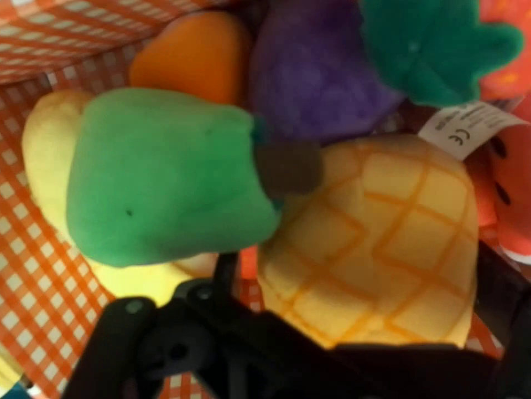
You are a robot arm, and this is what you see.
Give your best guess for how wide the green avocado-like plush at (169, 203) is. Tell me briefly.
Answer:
The green avocado-like plush at (169, 203) is approximately 5.6 centimeters in width.
